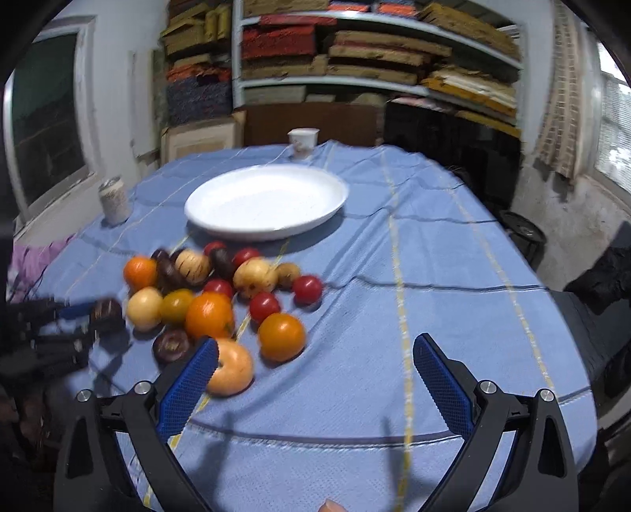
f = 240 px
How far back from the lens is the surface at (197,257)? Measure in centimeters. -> 23 cm
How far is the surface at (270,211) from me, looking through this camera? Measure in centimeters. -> 37 cm
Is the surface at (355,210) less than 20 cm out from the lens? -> No
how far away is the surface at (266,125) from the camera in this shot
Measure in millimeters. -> 1296 mm
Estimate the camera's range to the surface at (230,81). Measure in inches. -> 47 in
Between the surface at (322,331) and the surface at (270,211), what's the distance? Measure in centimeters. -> 23 cm
